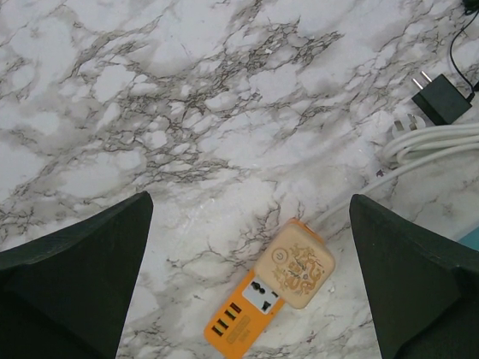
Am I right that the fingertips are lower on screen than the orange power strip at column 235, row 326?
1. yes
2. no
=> 2
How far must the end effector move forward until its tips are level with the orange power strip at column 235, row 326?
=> 0.3 in
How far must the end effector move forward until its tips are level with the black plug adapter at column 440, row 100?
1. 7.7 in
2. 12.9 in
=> 1
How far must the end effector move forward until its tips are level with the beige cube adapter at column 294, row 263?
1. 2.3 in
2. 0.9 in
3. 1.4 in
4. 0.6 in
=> 3
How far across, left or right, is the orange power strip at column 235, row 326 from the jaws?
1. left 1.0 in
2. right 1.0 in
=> 1
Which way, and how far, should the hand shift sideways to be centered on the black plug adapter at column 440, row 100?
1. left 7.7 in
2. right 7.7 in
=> 2
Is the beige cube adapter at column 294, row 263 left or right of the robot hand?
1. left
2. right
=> 2
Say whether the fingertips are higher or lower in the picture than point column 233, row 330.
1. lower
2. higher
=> 2
